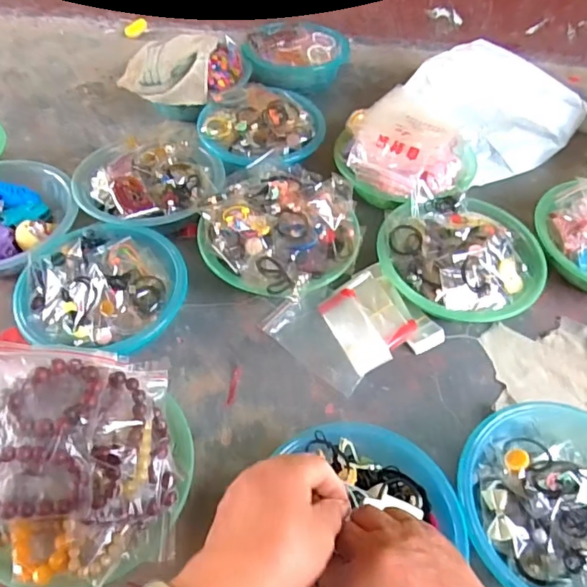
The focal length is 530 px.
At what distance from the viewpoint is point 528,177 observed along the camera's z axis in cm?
103.1

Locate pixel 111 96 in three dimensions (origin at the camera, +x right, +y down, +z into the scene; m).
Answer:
(-0.389, -0.420, 1.123)

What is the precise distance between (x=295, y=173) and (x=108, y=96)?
554 mm

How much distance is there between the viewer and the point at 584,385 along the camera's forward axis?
0.728 metres

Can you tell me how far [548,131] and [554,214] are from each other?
0.895ft

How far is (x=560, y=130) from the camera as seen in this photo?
3.380 ft

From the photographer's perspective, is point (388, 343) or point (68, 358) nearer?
point (68, 358)

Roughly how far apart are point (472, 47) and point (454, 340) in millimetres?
669

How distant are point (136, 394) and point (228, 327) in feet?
0.763

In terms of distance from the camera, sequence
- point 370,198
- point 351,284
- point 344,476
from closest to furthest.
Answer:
point 344,476
point 351,284
point 370,198

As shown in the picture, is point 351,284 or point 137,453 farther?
point 351,284

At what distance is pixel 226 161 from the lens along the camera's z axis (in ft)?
2.981

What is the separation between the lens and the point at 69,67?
1.209 metres

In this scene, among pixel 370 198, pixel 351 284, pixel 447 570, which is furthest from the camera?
pixel 370 198

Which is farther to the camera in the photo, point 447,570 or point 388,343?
point 388,343

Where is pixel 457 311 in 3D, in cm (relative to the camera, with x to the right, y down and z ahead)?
(22.9, 2.5, 73.5)

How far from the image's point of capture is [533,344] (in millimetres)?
760

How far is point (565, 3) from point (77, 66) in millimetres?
1111

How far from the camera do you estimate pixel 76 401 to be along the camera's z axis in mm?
502

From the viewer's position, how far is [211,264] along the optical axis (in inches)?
29.48

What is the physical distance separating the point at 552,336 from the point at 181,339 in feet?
1.772

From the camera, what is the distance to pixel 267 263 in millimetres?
737

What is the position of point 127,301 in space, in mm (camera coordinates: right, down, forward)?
(-220, 11, 696)
